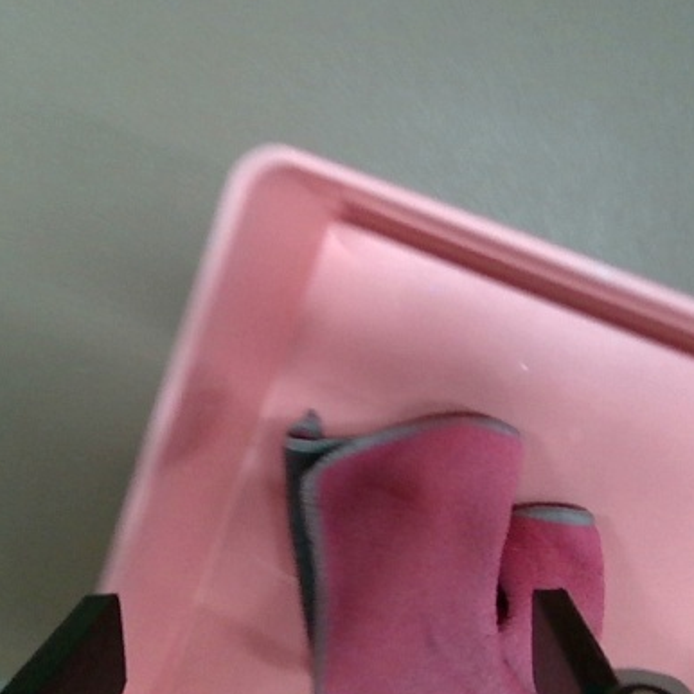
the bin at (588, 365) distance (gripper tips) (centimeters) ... 16.2
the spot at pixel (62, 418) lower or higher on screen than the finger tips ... higher
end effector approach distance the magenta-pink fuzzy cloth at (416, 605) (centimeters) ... 10.5
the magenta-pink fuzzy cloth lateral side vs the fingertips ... right
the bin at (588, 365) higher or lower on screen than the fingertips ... higher
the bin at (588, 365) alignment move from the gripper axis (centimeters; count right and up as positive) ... [9.8, 3.8]
